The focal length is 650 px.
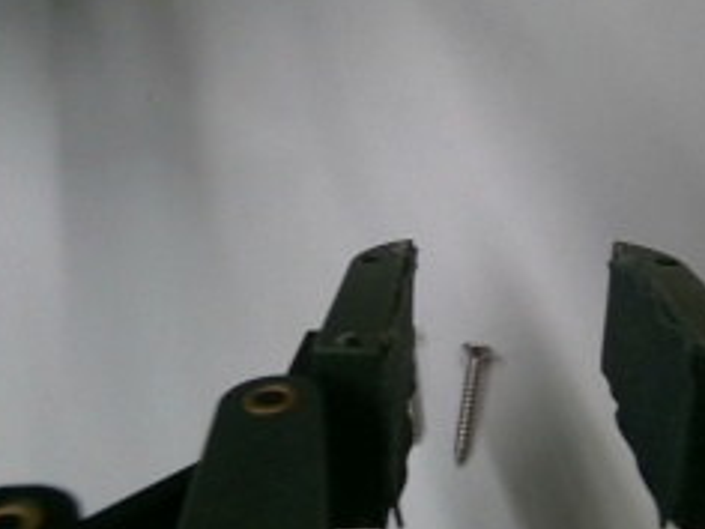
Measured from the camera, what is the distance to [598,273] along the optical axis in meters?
0.142

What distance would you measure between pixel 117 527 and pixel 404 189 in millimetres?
115

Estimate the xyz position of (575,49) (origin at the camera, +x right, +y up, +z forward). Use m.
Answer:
(0.061, 0.060, 0.171)

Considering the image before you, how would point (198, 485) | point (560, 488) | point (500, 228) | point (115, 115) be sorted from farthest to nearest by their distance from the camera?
point (115, 115), point (500, 228), point (560, 488), point (198, 485)

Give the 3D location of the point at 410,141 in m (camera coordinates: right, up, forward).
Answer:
(0.016, 0.033, 0.173)

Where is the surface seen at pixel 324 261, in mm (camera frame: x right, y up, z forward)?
(-6, 1, 164)

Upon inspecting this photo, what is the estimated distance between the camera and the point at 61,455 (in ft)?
0.528

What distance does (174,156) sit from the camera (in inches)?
7.55

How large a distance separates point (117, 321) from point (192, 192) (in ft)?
0.127

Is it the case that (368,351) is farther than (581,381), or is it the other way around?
(581,381)

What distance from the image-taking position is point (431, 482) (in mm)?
134

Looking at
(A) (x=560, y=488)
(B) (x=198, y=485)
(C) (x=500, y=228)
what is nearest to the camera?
(B) (x=198, y=485)

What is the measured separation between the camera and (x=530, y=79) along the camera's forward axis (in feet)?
0.561

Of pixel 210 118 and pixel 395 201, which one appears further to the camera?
pixel 210 118

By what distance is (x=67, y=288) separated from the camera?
7.13 inches

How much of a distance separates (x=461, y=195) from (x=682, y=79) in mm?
66

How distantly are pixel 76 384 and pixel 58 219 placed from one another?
0.163ft

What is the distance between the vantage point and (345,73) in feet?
0.622

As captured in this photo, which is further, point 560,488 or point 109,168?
point 109,168

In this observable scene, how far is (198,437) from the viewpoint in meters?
0.153

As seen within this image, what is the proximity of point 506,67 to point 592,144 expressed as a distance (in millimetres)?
35

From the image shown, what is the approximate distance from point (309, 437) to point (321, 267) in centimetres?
10.0

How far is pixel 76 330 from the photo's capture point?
0.175 meters
